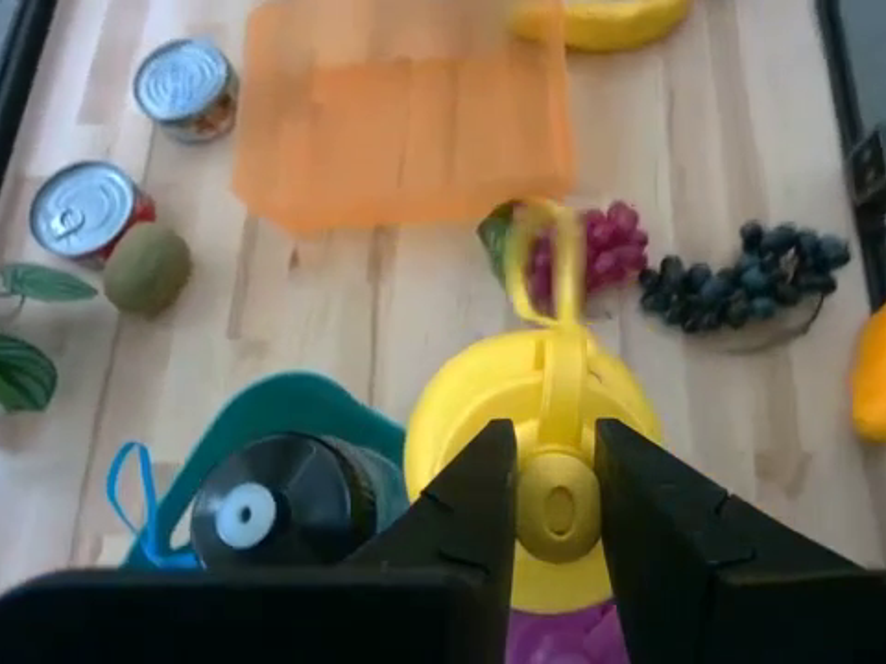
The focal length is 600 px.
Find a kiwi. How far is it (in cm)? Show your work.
Pixel: (148, 268)
Edges: (123, 311), (172, 229)
Size in pixels = sqrt((172 - 123)^2 + (311 - 229)^2) = 96 px
Real size: about 7.3 cm
Depth = focal length * real size / size in pixels = 600 * 7.3 / 96 = 45.6 cm
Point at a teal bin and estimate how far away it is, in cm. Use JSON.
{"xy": [296, 403], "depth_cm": 34.2}
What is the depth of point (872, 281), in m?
0.446
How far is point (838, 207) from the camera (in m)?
0.466
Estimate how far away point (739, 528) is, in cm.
6.6
